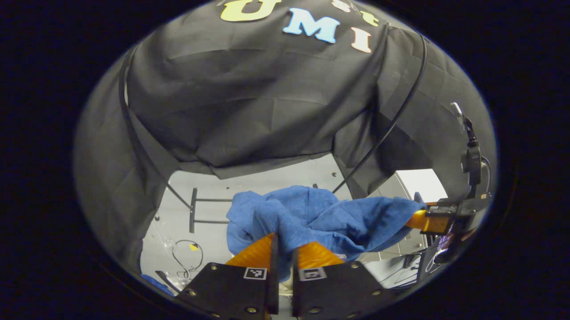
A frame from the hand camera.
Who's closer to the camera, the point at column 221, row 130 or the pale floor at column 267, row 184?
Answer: The point at column 221, row 130.
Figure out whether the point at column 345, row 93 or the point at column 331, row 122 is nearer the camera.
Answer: The point at column 345, row 93.
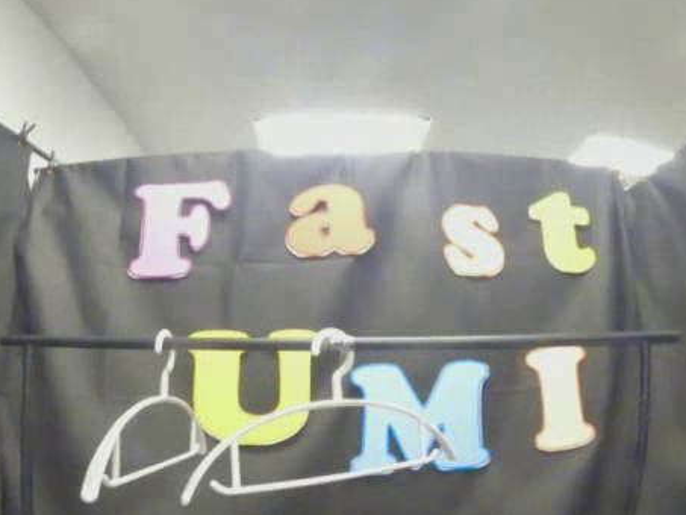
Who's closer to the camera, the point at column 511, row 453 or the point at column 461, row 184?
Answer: The point at column 511, row 453.
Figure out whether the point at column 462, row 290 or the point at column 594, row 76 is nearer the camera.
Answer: The point at column 462, row 290.
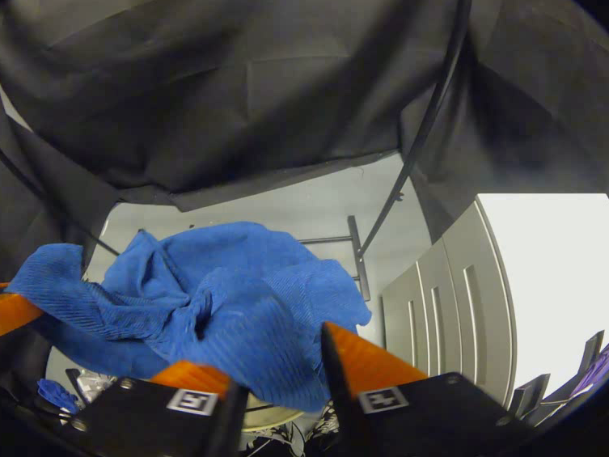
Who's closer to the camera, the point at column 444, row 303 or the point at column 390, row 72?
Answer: The point at column 444, row 303.
